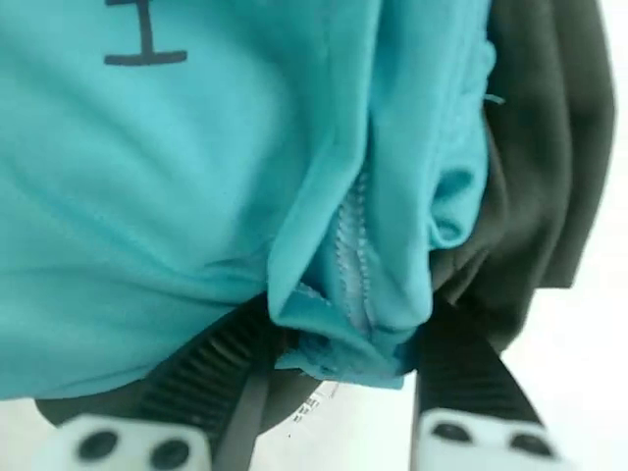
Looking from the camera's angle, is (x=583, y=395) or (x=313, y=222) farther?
(x=583, y=395)

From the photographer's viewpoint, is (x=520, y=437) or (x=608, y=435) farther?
(x=608, y=435)

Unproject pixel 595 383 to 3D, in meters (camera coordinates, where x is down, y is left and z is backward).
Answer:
(0.062, -0.114, -0.187)

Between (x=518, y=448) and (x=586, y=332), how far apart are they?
0.13 metres

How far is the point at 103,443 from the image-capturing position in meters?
0.07

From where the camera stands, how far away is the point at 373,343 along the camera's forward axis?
115 mm

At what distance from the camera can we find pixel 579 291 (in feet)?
0.58

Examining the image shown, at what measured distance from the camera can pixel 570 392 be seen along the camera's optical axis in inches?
7.39

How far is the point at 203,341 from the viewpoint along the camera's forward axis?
4.00 inches

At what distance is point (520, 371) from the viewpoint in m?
0.19

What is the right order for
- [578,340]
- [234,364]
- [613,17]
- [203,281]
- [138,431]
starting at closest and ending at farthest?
[138,431], [234,364], [203,281], [613,17], [578,340]

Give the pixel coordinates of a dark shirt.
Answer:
(549, 148)

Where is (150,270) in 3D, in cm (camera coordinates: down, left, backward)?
(0.9, 4.6, -11.8)

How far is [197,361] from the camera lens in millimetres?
96

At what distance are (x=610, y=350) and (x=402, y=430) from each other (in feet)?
0.30

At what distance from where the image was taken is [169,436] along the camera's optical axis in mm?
74
